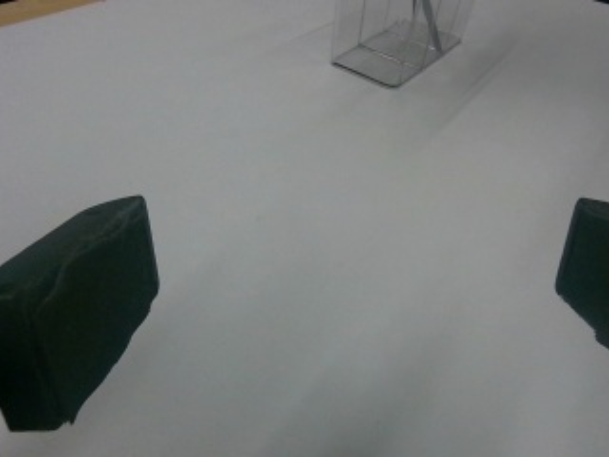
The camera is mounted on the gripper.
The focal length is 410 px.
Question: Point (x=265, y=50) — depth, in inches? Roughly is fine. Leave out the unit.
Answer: 13

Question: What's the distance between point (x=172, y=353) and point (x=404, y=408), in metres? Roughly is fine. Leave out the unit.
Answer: 0.09

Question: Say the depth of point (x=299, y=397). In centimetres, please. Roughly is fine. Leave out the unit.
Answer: 14

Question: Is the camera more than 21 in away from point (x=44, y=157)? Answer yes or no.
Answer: No

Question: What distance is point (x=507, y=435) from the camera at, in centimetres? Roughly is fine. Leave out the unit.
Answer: 14

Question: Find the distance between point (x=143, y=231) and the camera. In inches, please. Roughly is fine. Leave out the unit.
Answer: 3

